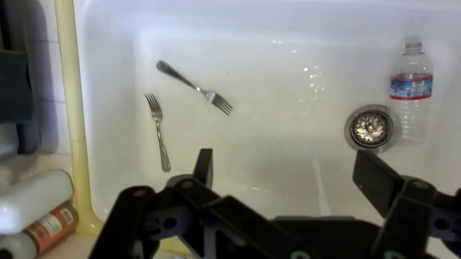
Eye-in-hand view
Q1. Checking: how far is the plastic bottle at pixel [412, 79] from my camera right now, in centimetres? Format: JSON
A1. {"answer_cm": 48.4}

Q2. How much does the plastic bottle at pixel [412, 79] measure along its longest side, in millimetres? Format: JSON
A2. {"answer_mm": 200}

